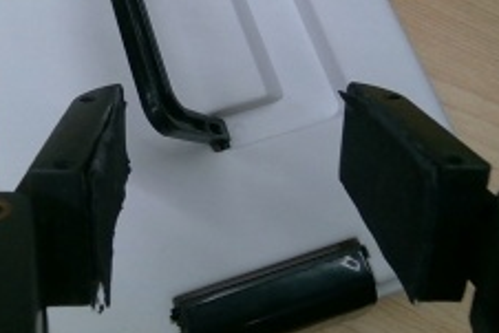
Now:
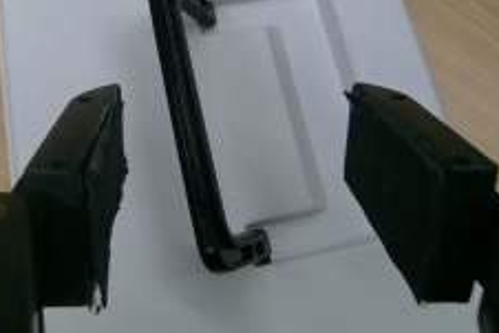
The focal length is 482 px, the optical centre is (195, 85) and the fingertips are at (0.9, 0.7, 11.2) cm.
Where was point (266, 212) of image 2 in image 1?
[221, 102]
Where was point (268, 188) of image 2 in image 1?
[221, 79]
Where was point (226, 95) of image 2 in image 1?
[175, 4]
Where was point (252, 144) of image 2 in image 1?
[203, 43]
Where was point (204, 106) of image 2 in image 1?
[151, 15]
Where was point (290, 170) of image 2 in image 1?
[242, 64]
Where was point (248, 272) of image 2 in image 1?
[209, 155]
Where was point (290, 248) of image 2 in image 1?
[248, 135]
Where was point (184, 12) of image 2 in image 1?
out of view
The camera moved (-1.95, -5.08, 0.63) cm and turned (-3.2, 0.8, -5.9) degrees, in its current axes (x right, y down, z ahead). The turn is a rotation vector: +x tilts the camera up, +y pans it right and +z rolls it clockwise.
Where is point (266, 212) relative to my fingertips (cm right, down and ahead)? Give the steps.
Same point in image 1: (221, 102)
Lens distortion: small
Without the rotation = (221, 102) rotated by (3.2, -0.8, 5.9) degrees = (214, 77)
Shift in y = 77 − 212 = -135 px
Pixels from centre = 77 − 85 = -8 px
Depth = (focal length × move down − pixels from centre × move ahead) / shift = (482 × (-5.08) − (-8) × 0.63) / (-135) = (-2448.56 − (-5.04)) / (-135) = -2443.52 / (-135) = 18.1 cm
Right of the camera = (x − centre x) × depth / focal length = (266 − 195) × 18.1 / 482 = 2.7 cm
Down from the camera = (y − centre y) × depth / focal length = (212 − 85) × 18.1 / 482 = 4.8 cm
Offset = (right, down, depth) − fingertips = (2.7, 4.8, 18.1) − (0.9, 0.7, 11.2) = (1.8, 4.1, 6.9) cm
Would the fingertips close on that exact spot? no
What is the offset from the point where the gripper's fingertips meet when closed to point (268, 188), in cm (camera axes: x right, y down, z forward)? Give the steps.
Same point in image 1: (221, 79)
Lens distortion: small
Without the rotation = (221, 79) rotated by (3.2, -0.8, 5.9) degrees = (216, 54)
Shift in y = 54 − 188 = -134 px
Pixels from centre = 54 − 85 = -31 px
Depth = (focal length × move down − pixels from centre × move ahead) / shift = (482 × (-5.08) − (-31) × 0.63) / (-134) = (-2448.56 − (-19.53)) / (-134) = -2429.03 / (-134) = 18.1 cm
Right of the camera = (x − centre x) × depth / focal length = (268 − 195) × 18.1 / 482 = 2.7 cm
Down from the camera = (y − centre y) × depth / focal length = (188 − 85) × 18.1 / 482 = 3.9 cm
Offset = (right, down, depth) − fingertips = (2.7, 3.9, 18.1) − (0.9, 0.7, 11.2) = (1.8, 3.2, 6.9) cm
Would the fingertips close on that exact spot? no
